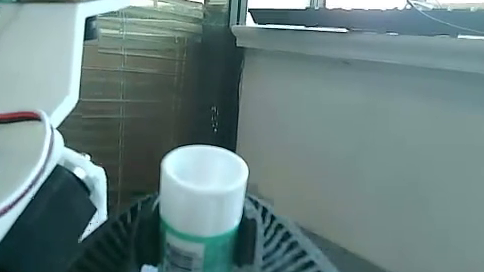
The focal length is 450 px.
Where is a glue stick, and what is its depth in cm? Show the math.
Position in the image: (200, 231)
Opposite edges: (162, 250), (232, 255)
Size in the image = √((232 - 162)² + (255 - 250)²) = 70 px
Actual size ≈ 1.8 cm
Distance from the camera = focal length × actual size / size in the image = 450 × 1.8 / 70 = 11.6 cm
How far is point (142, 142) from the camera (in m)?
0.683
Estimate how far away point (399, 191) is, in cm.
50.0
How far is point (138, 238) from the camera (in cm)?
10.8
